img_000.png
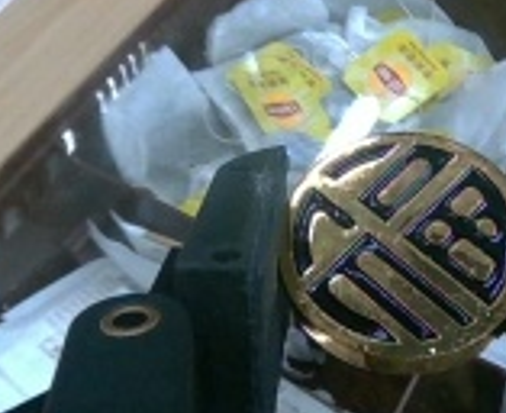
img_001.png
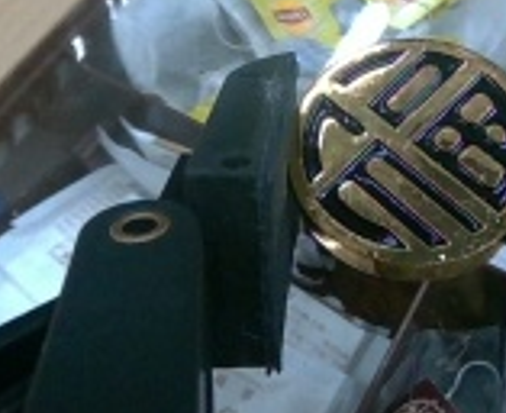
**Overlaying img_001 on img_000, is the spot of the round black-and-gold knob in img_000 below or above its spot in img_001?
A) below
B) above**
A)

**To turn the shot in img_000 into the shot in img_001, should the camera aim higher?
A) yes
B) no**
B)

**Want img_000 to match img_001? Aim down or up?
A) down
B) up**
A)

